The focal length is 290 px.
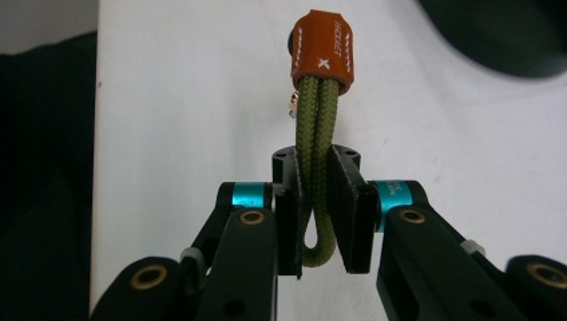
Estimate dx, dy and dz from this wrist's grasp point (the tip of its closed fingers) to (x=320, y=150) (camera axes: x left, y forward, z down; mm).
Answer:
(-3, -21, -10)

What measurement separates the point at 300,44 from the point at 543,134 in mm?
244

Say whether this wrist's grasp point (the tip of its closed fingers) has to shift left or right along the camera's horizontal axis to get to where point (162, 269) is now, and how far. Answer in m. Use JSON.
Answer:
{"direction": "left", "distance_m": 0.032}

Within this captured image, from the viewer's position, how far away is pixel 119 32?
24.0cm

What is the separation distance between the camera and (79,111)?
37.2 cm

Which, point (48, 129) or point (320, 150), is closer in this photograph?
point (320, 150)

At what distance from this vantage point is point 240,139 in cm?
20.6

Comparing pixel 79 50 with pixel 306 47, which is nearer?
pixel 306 47

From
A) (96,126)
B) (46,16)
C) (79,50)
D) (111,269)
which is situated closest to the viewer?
(111,269)

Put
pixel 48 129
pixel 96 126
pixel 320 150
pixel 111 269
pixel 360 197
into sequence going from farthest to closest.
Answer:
pixel 48 129
pixel 96 126
pixel 111 269
pixel 320 150
pixel 360 197

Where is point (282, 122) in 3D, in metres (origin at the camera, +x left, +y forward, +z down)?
(0.000, 0.215, -0.028)

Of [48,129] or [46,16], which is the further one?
[46,16]

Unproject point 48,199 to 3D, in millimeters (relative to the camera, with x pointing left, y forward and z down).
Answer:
(256, 315, 44)

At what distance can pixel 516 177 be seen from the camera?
21.2 cm

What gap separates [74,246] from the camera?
307 mm

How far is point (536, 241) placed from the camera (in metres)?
0.192

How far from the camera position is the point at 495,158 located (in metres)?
0.218

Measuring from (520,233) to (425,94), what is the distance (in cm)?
12.1

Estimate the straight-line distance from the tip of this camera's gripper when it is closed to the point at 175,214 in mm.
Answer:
105

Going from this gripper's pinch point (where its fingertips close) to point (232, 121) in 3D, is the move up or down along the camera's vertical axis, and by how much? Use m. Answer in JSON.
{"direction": "up", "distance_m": 0.035}

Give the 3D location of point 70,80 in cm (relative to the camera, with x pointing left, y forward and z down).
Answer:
(27.9, 37.7, -10.4)

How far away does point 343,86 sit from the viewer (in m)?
0.099

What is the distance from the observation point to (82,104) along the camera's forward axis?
1.229 ft

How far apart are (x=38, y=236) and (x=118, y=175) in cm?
19.6

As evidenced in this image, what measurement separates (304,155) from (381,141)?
0.142 meters

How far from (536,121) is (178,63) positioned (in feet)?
0.970
